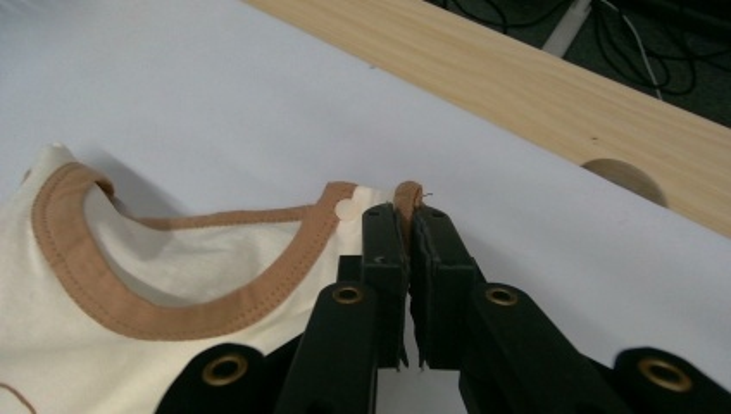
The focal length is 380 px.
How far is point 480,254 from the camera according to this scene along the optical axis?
16.0cm

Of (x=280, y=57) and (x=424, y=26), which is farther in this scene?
(x=424, y=26)

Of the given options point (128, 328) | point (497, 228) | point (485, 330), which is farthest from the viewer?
point (497, 228)

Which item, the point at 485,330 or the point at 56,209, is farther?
the point at 56,209

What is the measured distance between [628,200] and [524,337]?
5.99 inches

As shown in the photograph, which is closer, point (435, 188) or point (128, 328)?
point (128, 328)

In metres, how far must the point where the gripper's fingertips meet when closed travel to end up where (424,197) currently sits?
0.065

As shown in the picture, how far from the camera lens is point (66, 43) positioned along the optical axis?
0.722 ft

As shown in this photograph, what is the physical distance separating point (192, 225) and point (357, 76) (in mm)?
117

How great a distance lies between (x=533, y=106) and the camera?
0.749ft

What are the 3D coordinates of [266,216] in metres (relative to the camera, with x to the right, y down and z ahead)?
(-0.044, 0.004, 0.168)

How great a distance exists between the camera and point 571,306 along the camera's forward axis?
0.491ft

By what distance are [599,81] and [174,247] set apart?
0.860 ft

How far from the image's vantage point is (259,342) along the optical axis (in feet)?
0.405

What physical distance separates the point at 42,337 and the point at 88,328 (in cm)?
1.6

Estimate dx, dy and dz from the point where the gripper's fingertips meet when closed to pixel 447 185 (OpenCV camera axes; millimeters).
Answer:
(30, -17, 64)

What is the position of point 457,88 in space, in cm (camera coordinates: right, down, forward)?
(5.8, -7.4, 23.5)

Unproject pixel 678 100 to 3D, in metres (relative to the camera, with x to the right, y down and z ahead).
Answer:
(0.927, -0.314, 1.100)

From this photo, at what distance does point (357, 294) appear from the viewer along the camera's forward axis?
2.75 inches

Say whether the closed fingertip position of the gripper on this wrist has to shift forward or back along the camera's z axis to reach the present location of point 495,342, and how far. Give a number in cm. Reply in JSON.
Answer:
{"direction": "back", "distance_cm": 5.4}

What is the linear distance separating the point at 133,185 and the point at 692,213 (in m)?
0.281

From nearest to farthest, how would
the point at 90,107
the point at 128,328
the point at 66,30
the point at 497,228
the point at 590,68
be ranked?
the point at 128,328 → the point at 497,228 → the point at 90,107 → the point at 66,30 → the point at 590,68

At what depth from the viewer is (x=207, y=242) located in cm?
16.1

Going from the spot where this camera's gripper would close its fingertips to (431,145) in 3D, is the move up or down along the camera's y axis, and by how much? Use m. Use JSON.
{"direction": "up", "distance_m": 0.037}

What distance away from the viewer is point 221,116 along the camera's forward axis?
195 millimetres

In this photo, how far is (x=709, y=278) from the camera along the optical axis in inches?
6.11

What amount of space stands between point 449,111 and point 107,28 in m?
0.212
